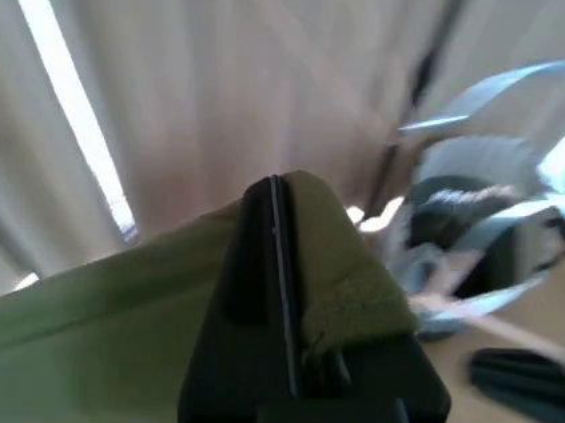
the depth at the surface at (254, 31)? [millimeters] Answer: 790
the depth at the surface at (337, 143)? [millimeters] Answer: 1135
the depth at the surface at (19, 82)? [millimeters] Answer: 702
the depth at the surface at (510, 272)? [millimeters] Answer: 1067
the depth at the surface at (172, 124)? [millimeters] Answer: 909
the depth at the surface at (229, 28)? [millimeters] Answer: 777
